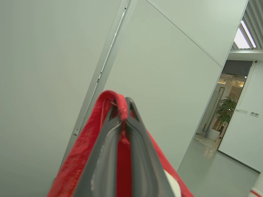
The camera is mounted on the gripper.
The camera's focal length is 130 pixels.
How far is the spot at <147, 15> from me, looking through this camera?
0.708 m
Using depth, how far is the spot at <166, 109> from the spot at <196, 126>?
0.474 m
The spot at <175, 122> vs the spot at <19, 66>: is the first one farther from the camera?
Yes
Relative to the camera, is the spot at <196, 126> farther off than the spot at <116, 74>?
Yes
How far back from the lens is the spot at <166, 109>?
1.001 m
Depth to the spot at <192, 43>, please.
0.962 m
What distance separates the spot at <147, 15> from the spot at <192, 43>?
0.424 m
How far is it from the spot at <19, 66> over to the spot at <116, 74>?
0.420 m
